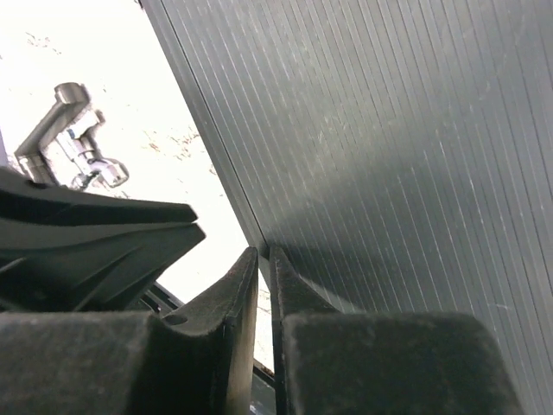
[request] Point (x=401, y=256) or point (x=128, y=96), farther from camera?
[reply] Point (x=128, y=96)
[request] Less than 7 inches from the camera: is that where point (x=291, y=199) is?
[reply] Yes
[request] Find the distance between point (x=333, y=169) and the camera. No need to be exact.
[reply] ~5 inches
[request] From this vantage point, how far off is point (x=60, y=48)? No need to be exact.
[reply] ~13 inches
